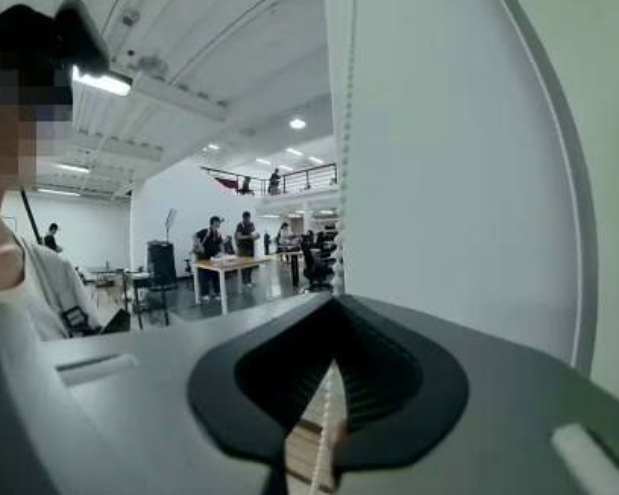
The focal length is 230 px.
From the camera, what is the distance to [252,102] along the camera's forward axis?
173.1 cm

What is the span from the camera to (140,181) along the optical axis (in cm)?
341.5

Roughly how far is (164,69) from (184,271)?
3757 millimetres

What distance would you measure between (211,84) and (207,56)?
1.128ft

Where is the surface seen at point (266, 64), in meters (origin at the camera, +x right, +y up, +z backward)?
(-0.371, 1.323, -1.354)

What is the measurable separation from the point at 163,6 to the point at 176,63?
517mm

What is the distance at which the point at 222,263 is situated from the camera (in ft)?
10.275

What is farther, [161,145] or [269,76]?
[161,145]

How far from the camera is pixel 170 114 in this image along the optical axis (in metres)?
1.922

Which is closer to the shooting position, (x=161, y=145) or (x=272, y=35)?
(x=272, y=35)

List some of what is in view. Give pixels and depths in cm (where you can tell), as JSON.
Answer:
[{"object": "table", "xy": [243, 261], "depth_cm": 330.7}, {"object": "beads", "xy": [351, 56]}]

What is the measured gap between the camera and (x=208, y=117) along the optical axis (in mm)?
1854

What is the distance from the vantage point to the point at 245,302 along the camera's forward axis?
3.429 meters

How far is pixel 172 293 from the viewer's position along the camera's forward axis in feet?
12.021

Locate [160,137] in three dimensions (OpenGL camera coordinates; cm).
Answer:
(-191.4, 124.8, -242.2)

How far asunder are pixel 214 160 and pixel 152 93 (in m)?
2.600

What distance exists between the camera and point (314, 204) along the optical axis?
4327 mm

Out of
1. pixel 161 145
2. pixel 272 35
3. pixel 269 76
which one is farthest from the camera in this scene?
pixel 161 145
